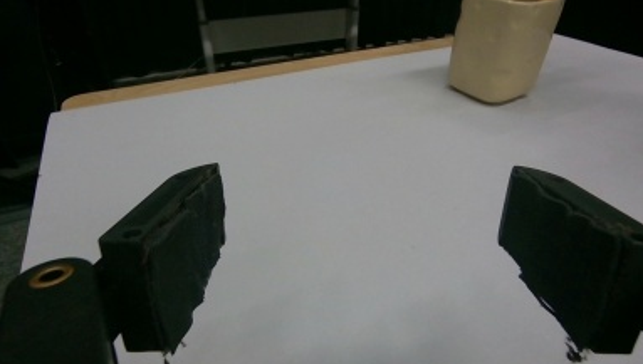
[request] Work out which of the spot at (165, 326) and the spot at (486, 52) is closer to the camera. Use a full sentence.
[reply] Out of the spot at (165, 326) and the spot at (486, 52), closest to the camera is the spot at (165, 326).
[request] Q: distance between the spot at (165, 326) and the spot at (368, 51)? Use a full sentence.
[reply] From the spot at (165, 326) to the spot at (368, 51) it is 24.3in.
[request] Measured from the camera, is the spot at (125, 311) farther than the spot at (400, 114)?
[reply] no
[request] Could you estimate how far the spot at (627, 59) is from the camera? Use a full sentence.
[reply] From the viewpoint of this photo, the spot at (627, 59) is 21.6in away.
